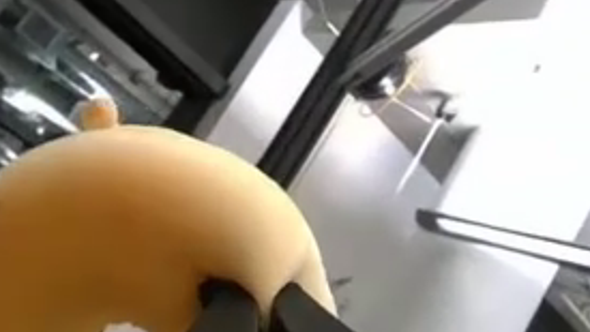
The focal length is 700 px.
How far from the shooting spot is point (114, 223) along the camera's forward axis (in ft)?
0.358

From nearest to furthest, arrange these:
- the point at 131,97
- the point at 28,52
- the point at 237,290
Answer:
the point at 237,290, the point at 28,52, the point at 131,97

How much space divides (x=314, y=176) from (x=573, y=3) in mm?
1407

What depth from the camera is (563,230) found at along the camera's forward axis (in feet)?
11.666

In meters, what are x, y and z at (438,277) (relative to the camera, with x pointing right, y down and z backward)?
(0.725, 0.579, -3.718)

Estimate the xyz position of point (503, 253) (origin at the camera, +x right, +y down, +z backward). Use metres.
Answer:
(1.057, 0.460, -3.778)

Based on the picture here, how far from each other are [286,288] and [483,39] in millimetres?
3614

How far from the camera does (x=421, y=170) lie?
3883 millimetres

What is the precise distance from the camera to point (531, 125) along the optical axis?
12.176ft

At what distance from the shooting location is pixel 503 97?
380.8 cm

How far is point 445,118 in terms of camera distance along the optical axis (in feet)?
12.893

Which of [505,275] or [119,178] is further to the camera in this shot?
[505,275]

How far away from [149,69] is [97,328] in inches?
146.69

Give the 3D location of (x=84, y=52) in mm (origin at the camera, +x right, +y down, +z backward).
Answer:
(-1096, -594, -3523)

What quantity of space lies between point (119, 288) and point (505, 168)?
12.132ft

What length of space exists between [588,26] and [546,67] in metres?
0.372

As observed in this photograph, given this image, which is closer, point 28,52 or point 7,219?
point 7,219

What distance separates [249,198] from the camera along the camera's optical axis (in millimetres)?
110

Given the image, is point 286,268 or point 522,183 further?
point 522,183

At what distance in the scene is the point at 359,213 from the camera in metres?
3.736

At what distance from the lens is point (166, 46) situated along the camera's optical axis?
354.1 centimetres

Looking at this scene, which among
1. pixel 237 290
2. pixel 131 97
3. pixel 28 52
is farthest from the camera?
pixel 131 97
